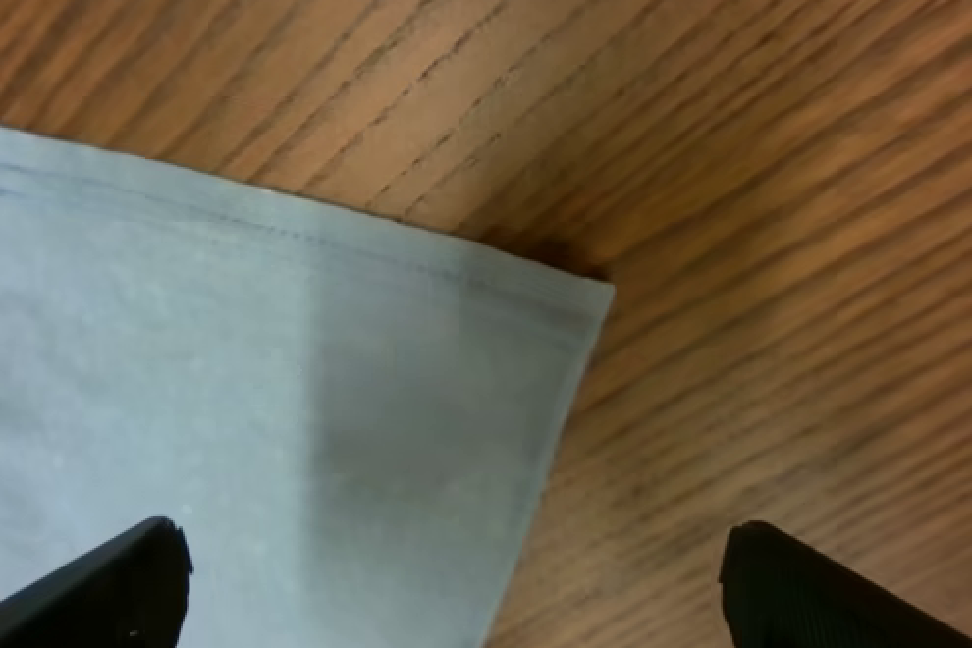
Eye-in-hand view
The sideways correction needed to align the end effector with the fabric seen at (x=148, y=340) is 8 centimetres left.
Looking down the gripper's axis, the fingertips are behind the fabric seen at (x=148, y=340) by 7 centimetres.
